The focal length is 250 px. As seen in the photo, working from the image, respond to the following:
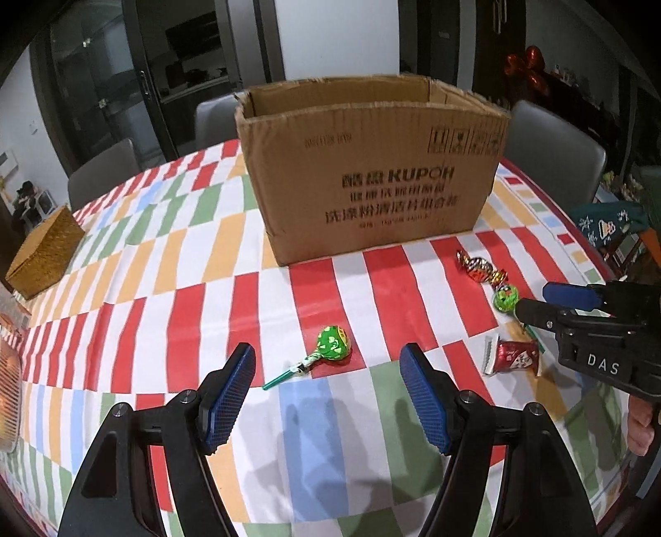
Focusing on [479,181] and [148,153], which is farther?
[148,153]

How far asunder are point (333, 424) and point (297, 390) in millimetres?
38

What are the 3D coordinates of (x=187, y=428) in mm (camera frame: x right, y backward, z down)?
(-40, -55, 42)

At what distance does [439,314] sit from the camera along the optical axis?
0.210 m

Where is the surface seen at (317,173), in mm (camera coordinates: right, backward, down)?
(-7, -176, -79)

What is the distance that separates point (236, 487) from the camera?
0.133 meters

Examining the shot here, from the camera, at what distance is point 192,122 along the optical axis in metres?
2.478

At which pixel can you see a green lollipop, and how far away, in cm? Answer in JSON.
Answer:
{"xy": [333, 349], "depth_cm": 17.9}

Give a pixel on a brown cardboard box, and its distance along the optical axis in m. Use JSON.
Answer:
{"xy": [372, 174], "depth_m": 0.185}

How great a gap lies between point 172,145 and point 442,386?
1.699 meters

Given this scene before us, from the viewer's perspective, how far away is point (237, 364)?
9.1cm

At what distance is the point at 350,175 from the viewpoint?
18.3 cm

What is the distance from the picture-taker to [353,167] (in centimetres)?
17.7

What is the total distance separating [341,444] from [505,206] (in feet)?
1.223

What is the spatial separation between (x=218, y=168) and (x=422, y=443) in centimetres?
52.0

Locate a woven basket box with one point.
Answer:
(46,256)

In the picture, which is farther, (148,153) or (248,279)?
(148,153)

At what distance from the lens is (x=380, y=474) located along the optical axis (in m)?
0.137

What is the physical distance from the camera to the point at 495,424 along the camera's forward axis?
0.184 feet

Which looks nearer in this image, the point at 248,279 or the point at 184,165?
the point at 248,279
